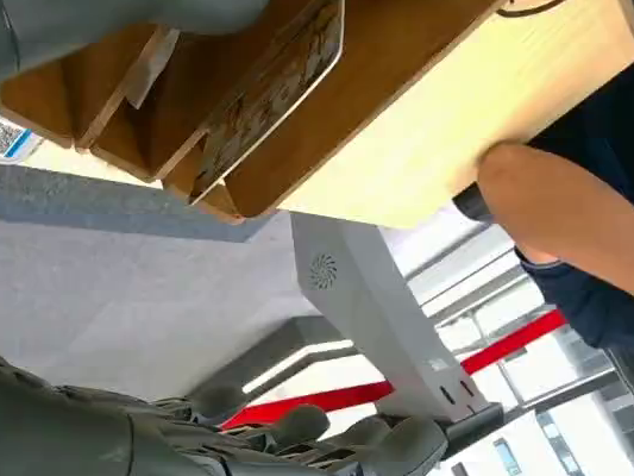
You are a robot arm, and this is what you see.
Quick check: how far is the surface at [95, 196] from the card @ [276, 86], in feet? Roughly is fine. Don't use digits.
five feet
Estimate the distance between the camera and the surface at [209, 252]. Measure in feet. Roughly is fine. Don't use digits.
seven feet
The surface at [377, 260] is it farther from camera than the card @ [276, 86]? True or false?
true
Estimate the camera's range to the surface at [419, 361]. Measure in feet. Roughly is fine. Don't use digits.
four feet
